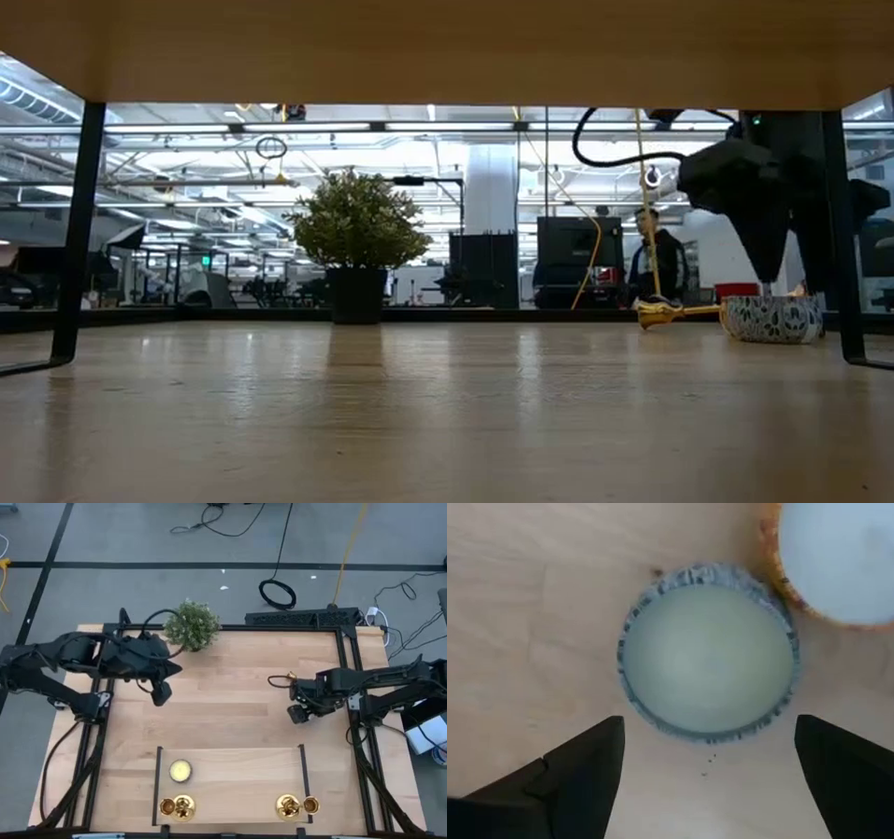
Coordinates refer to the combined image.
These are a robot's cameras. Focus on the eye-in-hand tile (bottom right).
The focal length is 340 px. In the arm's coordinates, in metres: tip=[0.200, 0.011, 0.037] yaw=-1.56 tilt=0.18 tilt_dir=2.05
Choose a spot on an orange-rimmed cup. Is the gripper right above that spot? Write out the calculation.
Orange-rimmed cup: pixel (884, 545)
Spot straight below the gripper: (712, 707)
Error right in the picture ≈ 0.044 m
Error up in the picture ≈ 0.056 m
Picture right, in the arm's axes = (cos(yaw), sin(yaw)) = (cos(-1.56), sin(-1.56)) = (0.011, -1.000)
Picture up, in the arm's axes = (-sin(yaw), cos(yaw)) = (1.000, 0.011)
Move = error right × picture right + error up × picture up = 0.044 × (0.011, -1.000) + 0.056 × (1.000, 0.011) = (0.056, -0.043) m
New position = tip + move = (0.200, 0.011) + (0.056, -0.043) = (0.256, -0.032) m
Length of the move = √(0.056² + (-0.043)²) = 0.071 m
Lined up (within 0.02 m)? 0.071 ≥ 0.02, so no
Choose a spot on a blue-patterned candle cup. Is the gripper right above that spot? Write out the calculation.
Blue-patterned candle cup: pixel (709, 653)
Spot straight below the gripper: (712, 707)
Error right in the picture ≈ -0.002 m
Error up in the picture ≈ 0.021 m
Picture right, in the arm's axes = (cos(yaw), sin(yaw)) = (cos(-1.56), sin(-1.56)) = (0.011, -1.000)
Picture up, in the arm's axes = (-sin(yaw), cos(yaw)) = (1.000, 0.011)
Move = error right × picture right + error up × picture up = -0.002 × (0.011, -1.000) + 0.021 × (1.000, 0.011) = (0.021, 0.002) m
New position = tip + move = (0.200, 0.011) + (0.021, 0.002) = (0.221, 0.013) m
Length of the move = √(0.021² + 0.002²) = 0.021 m
Lined up (within 0.02 m)? 0.021 ≥ 0.02, so no
